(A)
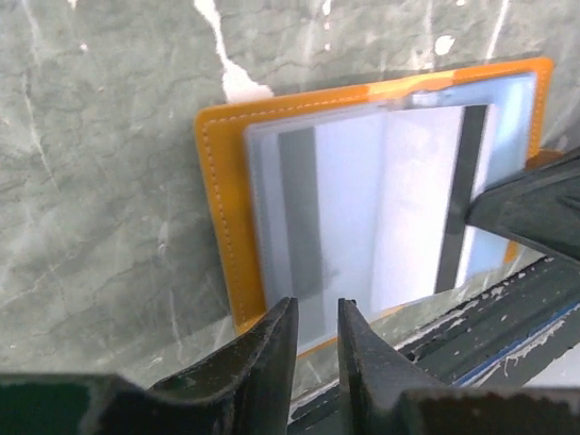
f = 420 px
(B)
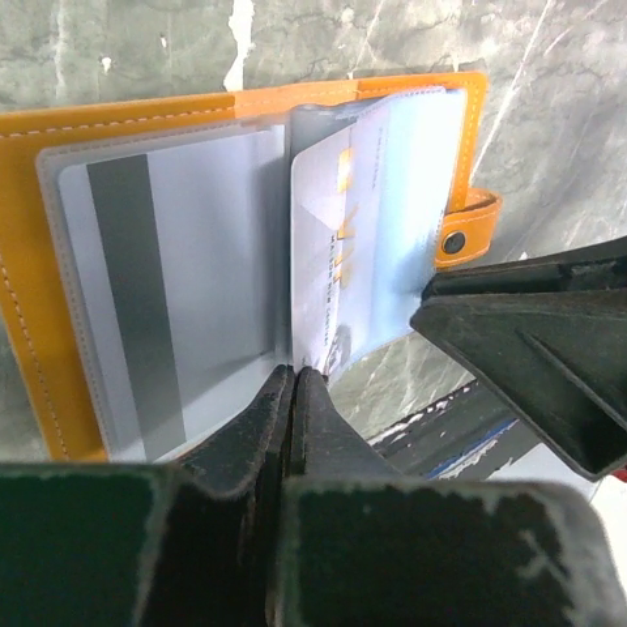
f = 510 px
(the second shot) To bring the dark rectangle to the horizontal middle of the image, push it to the right.
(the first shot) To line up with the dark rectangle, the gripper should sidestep right.
